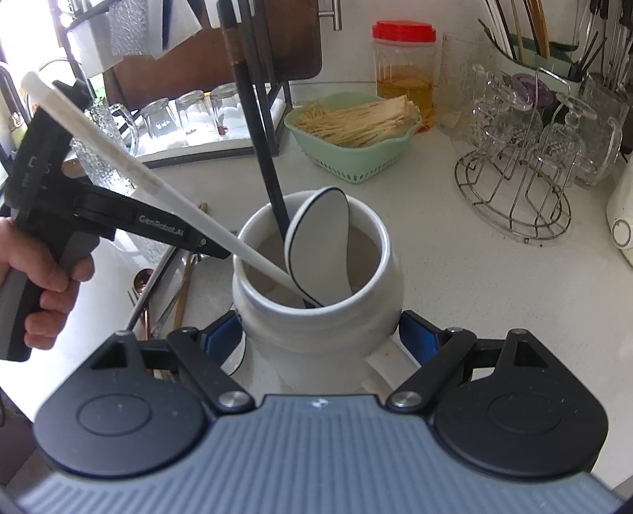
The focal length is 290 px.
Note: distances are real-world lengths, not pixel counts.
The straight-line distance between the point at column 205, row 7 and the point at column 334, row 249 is 35.0 cm.
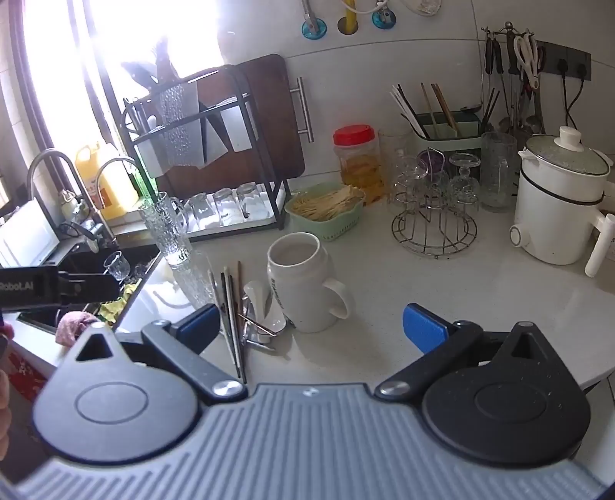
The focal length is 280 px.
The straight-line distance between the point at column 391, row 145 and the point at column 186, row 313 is 52.9 cm.
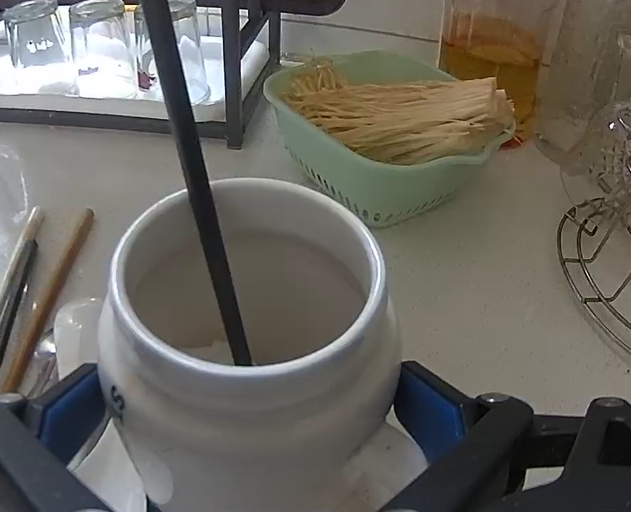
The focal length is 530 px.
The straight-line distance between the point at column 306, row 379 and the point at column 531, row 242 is 28.3 cm.
